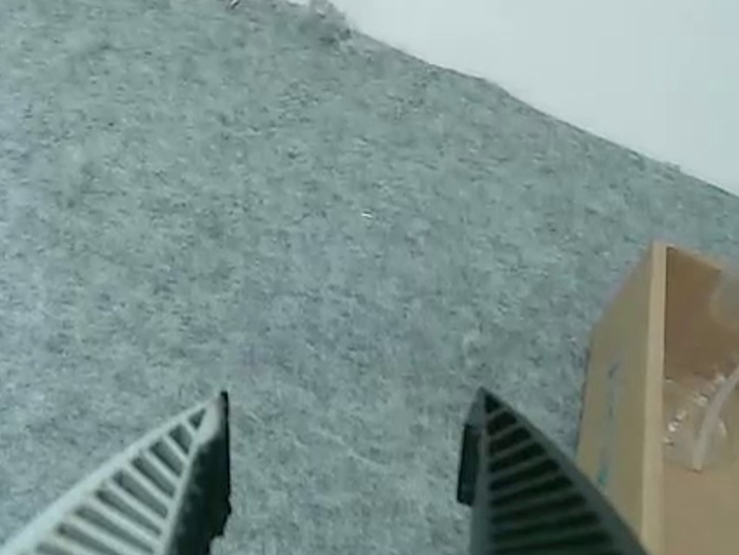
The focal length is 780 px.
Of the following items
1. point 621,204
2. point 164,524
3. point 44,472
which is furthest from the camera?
point 621,204

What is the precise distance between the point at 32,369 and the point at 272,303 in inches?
3.45

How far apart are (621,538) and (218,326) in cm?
20.1

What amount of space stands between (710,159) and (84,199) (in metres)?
0.316

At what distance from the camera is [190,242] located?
30.2 cm

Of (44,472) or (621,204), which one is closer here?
(44,472)

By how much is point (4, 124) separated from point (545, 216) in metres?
0.242

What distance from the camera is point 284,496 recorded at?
9.40 inches

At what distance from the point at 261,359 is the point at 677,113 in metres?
0.267

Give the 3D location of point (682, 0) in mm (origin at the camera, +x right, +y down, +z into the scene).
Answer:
(147, -130, 384)

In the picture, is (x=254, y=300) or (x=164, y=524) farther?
(x=254, y=300)

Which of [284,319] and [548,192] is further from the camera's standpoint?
[548,192]

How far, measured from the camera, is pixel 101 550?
8.7 cm

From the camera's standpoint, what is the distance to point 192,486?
100mm

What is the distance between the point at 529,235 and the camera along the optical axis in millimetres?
358

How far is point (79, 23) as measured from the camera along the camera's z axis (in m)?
0.386

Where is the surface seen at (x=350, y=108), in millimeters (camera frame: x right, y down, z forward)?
(-10, -84, 392)

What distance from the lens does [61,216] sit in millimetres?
294

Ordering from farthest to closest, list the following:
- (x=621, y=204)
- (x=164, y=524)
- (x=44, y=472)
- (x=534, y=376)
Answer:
(x=621, y=204) > (x=534, y=376) > (x=44, y=472) > (x=164, y=524)

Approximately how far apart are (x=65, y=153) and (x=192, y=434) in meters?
0.242

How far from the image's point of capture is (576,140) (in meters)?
0.424

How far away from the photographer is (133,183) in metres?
0.317

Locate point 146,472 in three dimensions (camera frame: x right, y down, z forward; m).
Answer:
(-0.030, 0.026, 0.103)
